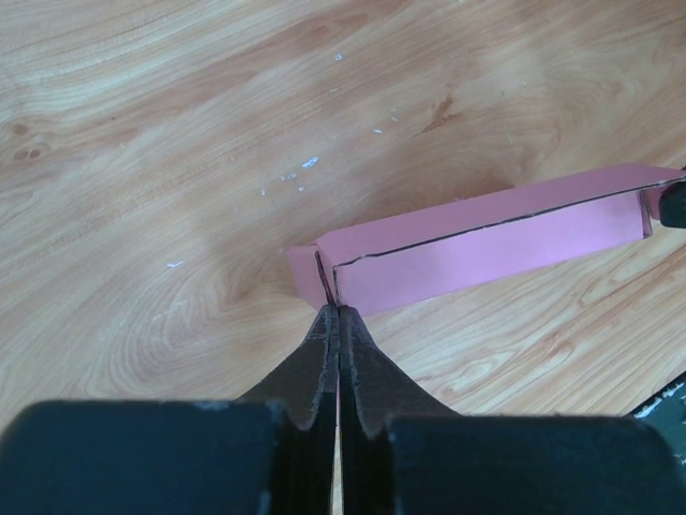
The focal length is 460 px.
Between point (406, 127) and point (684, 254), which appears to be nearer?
point (406, 127)

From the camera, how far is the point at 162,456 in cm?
3.1

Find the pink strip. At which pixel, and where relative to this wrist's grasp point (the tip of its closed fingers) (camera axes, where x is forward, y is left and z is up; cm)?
[481,245], offset (0.1, -4.6, 2.3)

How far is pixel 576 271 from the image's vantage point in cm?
25.9

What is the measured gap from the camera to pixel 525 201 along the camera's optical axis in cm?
16.1

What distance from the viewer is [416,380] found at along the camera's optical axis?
23.9cm

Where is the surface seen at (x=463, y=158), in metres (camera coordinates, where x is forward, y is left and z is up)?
(0.243, -0.063, 0.052)

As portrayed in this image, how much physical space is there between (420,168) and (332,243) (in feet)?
0.34

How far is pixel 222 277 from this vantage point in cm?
21.6

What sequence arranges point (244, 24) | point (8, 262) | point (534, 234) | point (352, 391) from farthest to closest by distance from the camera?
point (244, 24) > point (8, 262) > point (534, 234) > point (352, 391)

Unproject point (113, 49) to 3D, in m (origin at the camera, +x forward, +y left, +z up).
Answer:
(0.204, 0.102, 0.092)

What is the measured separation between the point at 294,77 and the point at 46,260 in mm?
139

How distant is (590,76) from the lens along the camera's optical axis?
0.26 meters

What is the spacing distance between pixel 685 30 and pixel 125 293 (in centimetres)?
34.4

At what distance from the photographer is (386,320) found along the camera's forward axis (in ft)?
0.77

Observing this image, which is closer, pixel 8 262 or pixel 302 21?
pixel 8 262

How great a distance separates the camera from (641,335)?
270mm

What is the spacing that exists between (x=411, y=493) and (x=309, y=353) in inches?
2.93
